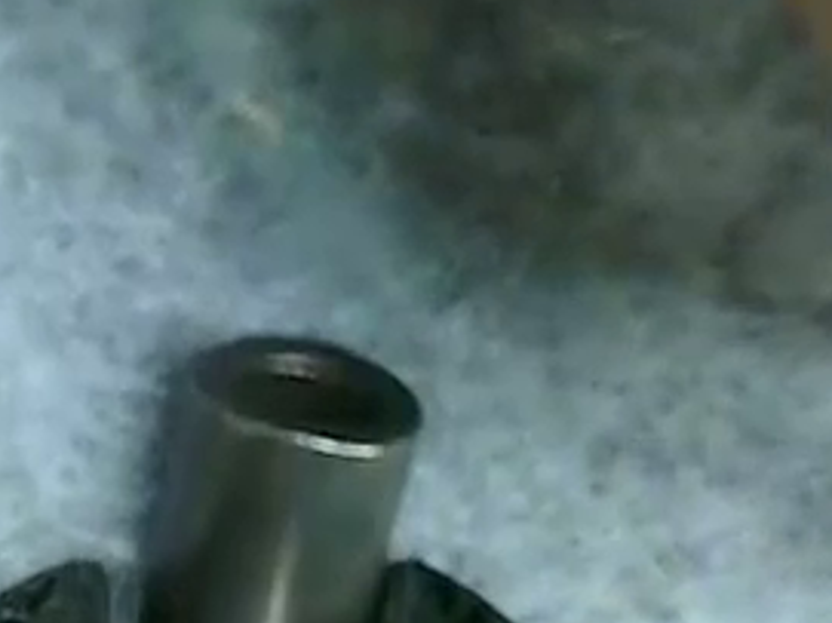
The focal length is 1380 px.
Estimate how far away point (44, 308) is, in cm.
10.9
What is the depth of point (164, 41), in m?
0.101
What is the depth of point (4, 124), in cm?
10.3
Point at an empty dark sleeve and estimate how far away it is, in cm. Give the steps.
Position in the image: (265, 575)
Endpoints: (142, 542), (371, 599)
Span in pixels = √((371 - 142)² + (599 - 542)²) = 236 px
Real span ≈ 1.9 cm
Depth = focal length · real span / span in pixels = 1380 · 1.9 / 236 = 11.1 cm
